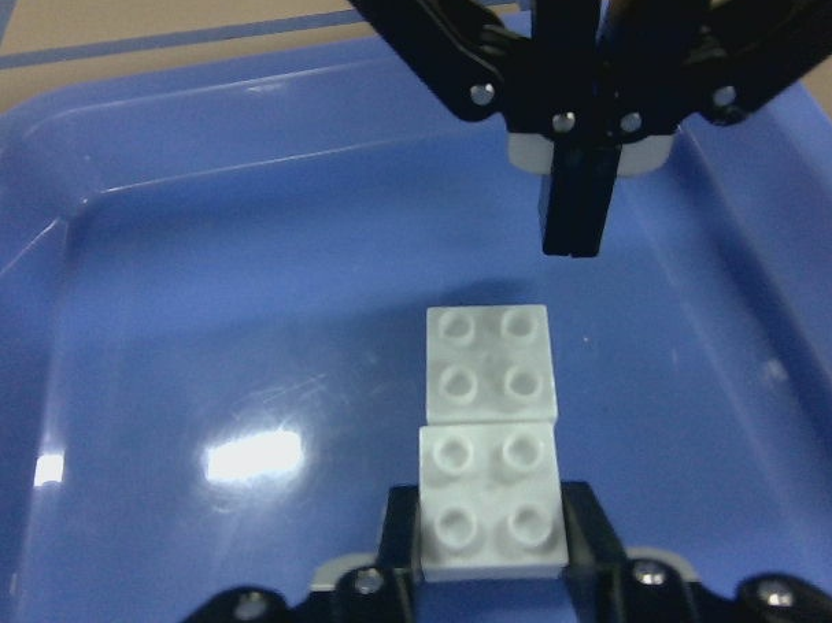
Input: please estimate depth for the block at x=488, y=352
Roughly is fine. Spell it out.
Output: Sixteen centimetres
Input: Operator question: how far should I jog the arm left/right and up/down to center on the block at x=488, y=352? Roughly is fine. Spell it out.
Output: Zero centimetres right and four centimetres up
